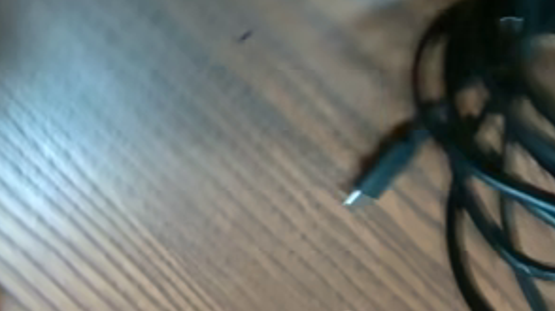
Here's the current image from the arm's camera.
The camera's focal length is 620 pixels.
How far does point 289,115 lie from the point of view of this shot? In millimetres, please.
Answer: 201
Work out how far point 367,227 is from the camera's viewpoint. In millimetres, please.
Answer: 225
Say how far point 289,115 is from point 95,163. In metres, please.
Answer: 0.068
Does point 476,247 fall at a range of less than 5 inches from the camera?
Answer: No.
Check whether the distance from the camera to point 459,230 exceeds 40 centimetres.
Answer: No.
